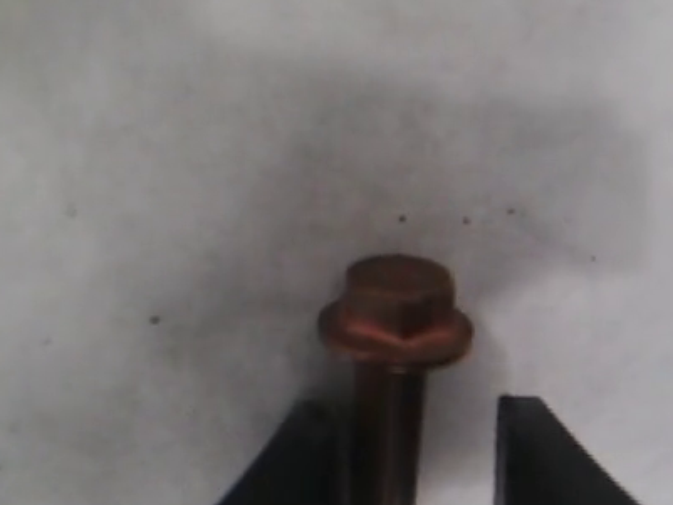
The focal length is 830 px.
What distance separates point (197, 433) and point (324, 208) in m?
0.039

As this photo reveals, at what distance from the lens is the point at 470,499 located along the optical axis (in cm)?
14.2

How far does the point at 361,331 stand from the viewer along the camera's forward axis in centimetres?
11.0

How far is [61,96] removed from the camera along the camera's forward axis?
0.358 ft

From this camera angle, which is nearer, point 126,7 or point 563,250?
point 126,7

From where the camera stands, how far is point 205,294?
122 millimetres

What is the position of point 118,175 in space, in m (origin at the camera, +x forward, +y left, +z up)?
(0.114, 0.029, 0.010)

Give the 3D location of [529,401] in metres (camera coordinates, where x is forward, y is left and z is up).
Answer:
(0.111, -0.026, -0.020)

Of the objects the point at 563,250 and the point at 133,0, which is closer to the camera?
the point at 133,0

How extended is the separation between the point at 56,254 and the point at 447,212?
5.5cm

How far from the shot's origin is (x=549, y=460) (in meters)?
0.093

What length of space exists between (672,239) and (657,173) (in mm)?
14

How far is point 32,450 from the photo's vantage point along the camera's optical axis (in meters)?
0.123

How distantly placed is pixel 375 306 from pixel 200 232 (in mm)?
28

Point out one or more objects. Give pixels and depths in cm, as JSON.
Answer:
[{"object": "copper bolt", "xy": [395, 321], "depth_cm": 10.9}]

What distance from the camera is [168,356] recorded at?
12.4 cm

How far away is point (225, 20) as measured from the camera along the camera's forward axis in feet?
0.366
